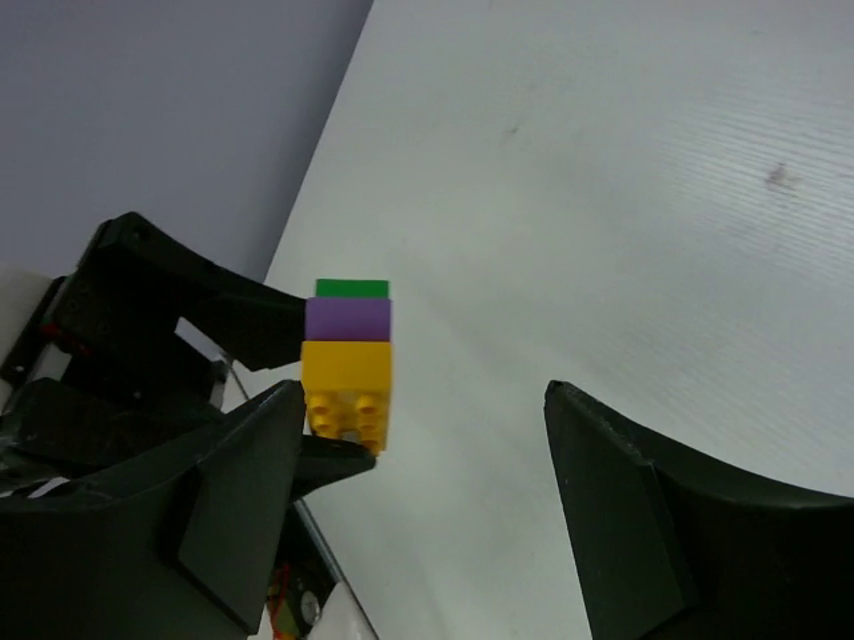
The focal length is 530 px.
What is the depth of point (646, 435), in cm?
9.9
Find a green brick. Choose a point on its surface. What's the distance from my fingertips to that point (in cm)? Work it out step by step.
Where the fingertips would meet: pixel (422, 391), depth ~ 14.9 cm
Green brick: pixel (327, 287), depth ~ 22.1 cm
Forward = object depth - fingertip depth = 22.1 - 14.9 = 7.2 cm
Right of the fingertips ~ -4.0 cm
Down from the fingertips ~ -3.4 cm
Straight-line distance = sqrt(forward**2 + right**2 + down**2) = sqrt(7.2**2 + (-4.0)**2 + (-3.4)**2) = 8.9 cm
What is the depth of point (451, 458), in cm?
40.8
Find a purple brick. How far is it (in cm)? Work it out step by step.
Position in the image: (334, 319)
Opposite edges: (306, 319), (390, 319)
Span in the image = 390 - 306 = 84 px
Physical span ~ 3.1 cm
Distance from the camera = focal length * physical span / span in the image = 530 * 3.1 / 84 = 19.6 cm
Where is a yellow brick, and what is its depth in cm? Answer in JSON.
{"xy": [344, 374], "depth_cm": 18.1}
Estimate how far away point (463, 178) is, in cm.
44.0
